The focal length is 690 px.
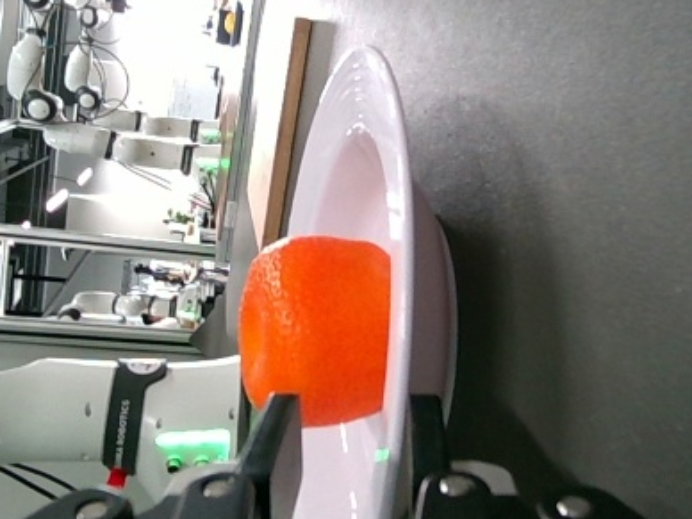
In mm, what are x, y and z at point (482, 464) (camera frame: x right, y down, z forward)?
(34, 51, 175)

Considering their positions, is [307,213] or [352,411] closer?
[352,411]

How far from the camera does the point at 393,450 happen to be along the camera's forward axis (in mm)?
151

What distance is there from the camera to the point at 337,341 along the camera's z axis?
0.650ft

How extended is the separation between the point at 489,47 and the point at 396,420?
12.7 centimetres

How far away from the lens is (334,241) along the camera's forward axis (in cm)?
22.1

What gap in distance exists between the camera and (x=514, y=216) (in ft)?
0.621

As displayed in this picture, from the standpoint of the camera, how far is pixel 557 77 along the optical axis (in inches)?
6.75

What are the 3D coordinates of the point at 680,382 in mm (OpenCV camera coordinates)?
(59, 22, 121)

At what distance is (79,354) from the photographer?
50.97 inches

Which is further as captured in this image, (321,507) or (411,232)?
(321,507)

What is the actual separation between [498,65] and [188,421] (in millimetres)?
654

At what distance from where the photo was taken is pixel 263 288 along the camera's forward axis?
0.704 feet

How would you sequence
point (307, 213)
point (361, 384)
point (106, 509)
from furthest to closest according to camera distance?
1. point (307, 213)
2. point (361, 384)
3. point (106, 509)

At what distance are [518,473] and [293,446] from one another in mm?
57

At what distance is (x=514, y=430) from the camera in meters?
0.179

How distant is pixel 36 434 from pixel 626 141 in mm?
739

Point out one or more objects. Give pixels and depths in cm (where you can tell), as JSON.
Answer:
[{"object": "orange", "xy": [316, 330], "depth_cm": 19.9}, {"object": "plate", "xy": [375, 181]}]
